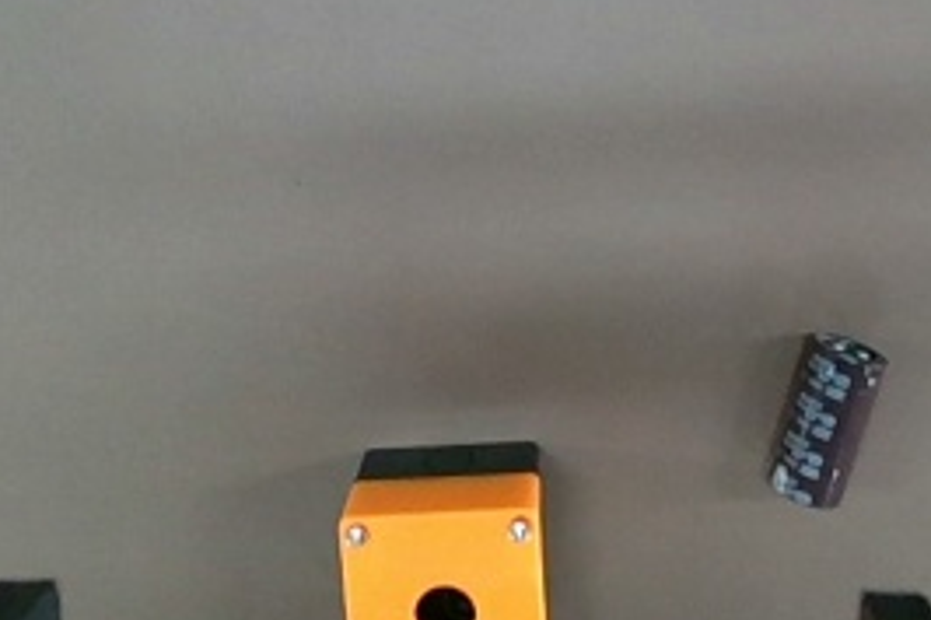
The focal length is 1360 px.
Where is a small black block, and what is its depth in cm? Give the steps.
Position in the image: (831, 422)
Edges: (795, 502), (849, 339)
Size in pixels = √((849 − 795)² + (502 − 339)²) = 172 px
Real size ≈ 6.9 cm
Distance = focal length × real size / size in pixels = 1360 × 6.9 / 172 = 54.6 cm
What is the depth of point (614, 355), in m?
0.545
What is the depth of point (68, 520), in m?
0.553
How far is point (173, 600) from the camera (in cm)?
56.0
